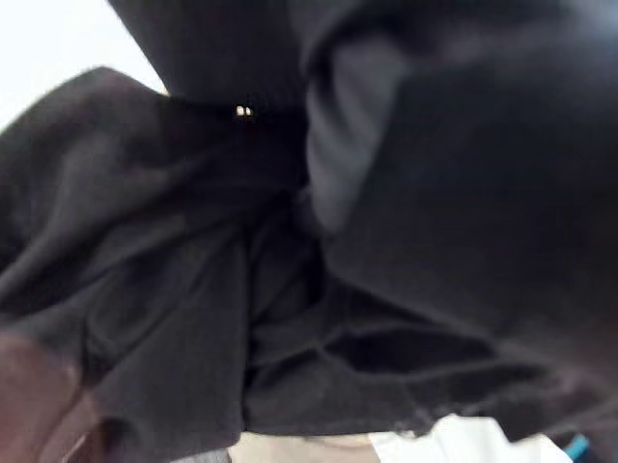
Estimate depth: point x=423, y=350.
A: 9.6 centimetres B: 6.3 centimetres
B
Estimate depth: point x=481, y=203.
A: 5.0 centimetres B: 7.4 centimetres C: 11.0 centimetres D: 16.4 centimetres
A
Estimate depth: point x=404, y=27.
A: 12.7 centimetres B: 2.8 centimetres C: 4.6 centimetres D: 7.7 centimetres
C
